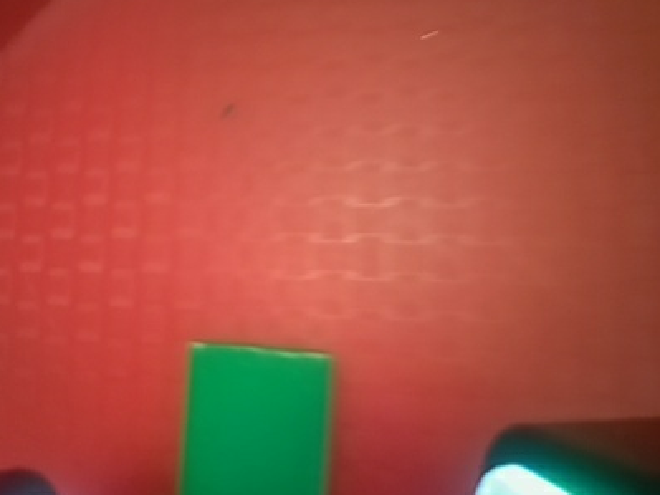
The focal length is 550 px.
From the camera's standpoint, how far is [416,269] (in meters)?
0.121

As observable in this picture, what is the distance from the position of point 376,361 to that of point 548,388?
0.036 m

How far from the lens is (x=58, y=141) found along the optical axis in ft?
0.424

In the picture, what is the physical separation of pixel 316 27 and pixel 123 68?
0.154ft

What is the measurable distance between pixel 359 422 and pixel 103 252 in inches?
2.79

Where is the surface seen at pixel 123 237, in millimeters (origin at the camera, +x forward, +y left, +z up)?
(125, 48, 3)

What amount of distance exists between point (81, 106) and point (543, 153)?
107mm

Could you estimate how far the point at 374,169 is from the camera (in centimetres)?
12.5

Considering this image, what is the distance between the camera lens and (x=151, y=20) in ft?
0.436

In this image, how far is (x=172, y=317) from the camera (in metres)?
0.121

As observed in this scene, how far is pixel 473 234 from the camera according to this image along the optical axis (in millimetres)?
121

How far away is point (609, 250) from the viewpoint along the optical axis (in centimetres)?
11.9

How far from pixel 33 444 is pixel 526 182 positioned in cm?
12.8

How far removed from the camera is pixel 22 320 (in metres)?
0.123

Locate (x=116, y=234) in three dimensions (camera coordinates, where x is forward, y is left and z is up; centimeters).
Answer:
(12.5, 5.0, 0.4)

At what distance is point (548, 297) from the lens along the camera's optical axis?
11.8 cm

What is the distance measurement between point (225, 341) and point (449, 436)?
5.3cm

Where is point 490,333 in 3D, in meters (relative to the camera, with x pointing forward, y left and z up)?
(0.118, -0.034, -0.018)
